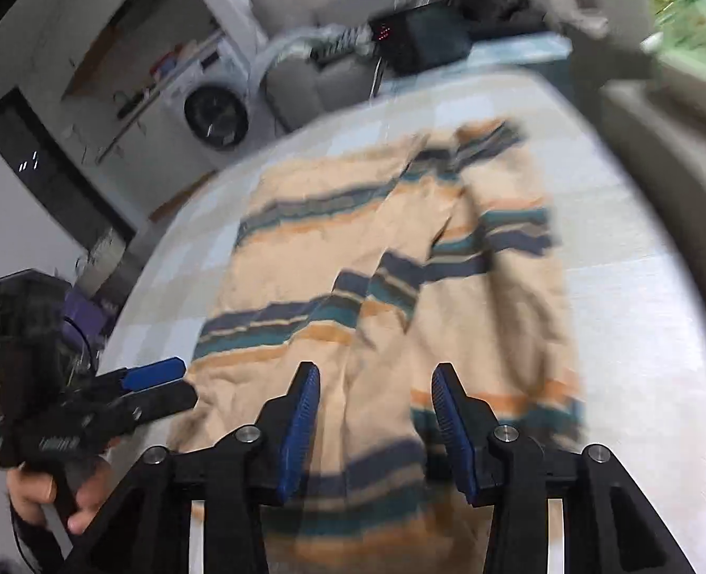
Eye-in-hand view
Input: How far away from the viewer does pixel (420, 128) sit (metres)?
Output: about 0.360 metres
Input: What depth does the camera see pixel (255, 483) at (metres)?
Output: about 0.063 metres
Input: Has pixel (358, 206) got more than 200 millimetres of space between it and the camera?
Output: yes
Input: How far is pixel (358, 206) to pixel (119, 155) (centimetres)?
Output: about 307.6 centimetres
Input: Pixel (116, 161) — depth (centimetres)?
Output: about 223.9 centimetres
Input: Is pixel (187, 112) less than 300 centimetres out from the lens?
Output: yes
